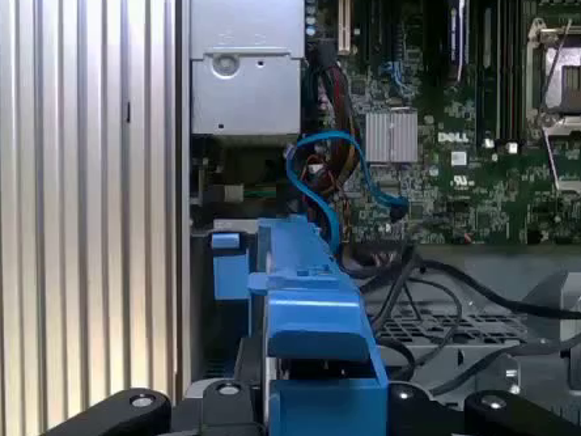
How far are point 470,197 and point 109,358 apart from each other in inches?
13.79

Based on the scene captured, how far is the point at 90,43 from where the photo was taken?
0.444 meters

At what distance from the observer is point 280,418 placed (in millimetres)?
103

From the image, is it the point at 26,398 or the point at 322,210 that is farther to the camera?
the point at 26,398

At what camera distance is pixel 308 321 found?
10.8 cm

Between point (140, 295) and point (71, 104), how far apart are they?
0.182 metres

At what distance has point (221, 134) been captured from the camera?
295 millimetres

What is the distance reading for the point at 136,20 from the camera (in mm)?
446

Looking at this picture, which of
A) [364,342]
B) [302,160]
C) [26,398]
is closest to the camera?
[364,342]

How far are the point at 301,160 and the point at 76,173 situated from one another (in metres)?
0.206

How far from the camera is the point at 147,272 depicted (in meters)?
0.461

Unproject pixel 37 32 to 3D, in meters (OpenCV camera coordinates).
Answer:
(-0.225, -0.165, 0.438)

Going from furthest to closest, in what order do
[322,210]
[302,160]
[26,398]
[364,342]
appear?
[26,398]
[302,160]
[322,210]
[364,342]

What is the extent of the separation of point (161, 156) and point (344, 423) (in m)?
0.386

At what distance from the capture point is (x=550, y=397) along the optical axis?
1.266ft

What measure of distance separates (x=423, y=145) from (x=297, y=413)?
37.5 centimetres

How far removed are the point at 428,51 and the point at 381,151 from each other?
9.1 cm

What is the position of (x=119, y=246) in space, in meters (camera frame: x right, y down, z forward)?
(-0.154, 0.026, 0.458)

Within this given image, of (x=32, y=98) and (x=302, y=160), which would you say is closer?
(x=302, y=160)

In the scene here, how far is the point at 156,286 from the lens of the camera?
464 mm

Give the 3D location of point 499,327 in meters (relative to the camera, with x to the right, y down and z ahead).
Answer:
(0.164, 0.087, 0.424)

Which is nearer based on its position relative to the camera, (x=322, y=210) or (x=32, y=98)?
(x=322, y=210)

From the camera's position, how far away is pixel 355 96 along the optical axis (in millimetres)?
439
